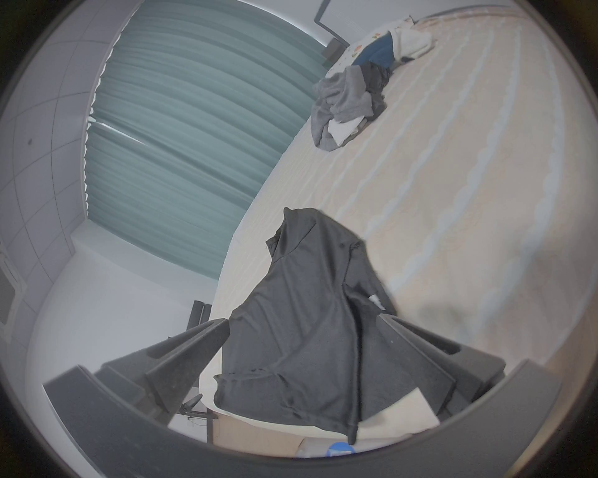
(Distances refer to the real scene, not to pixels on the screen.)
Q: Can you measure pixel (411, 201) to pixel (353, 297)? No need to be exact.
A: Approximately 13 cm
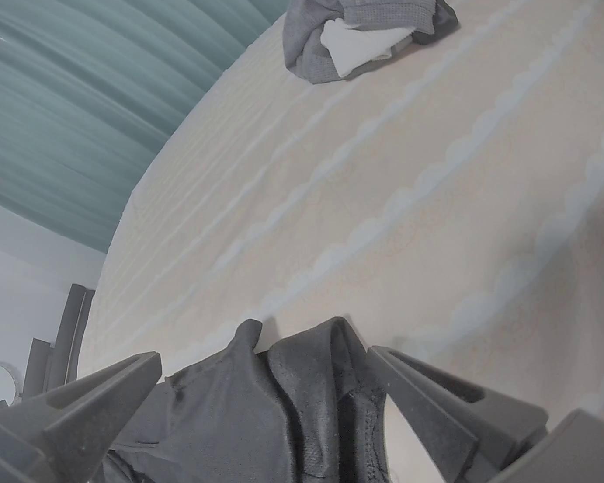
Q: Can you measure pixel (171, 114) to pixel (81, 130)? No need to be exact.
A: Approximately 68 cm
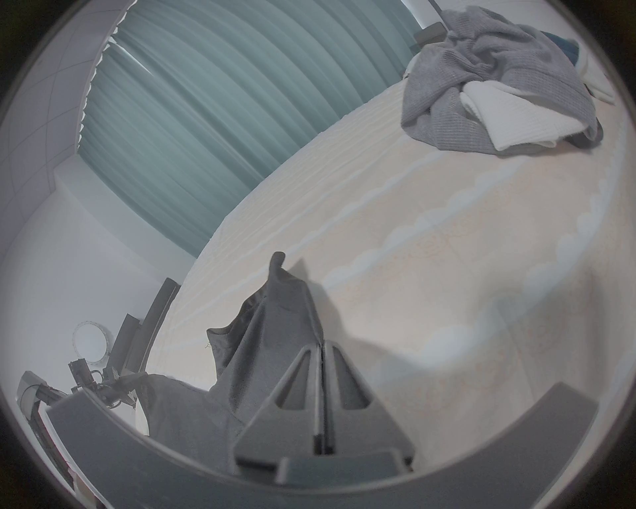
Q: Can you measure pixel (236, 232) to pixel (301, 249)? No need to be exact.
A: Approximately 42 cm
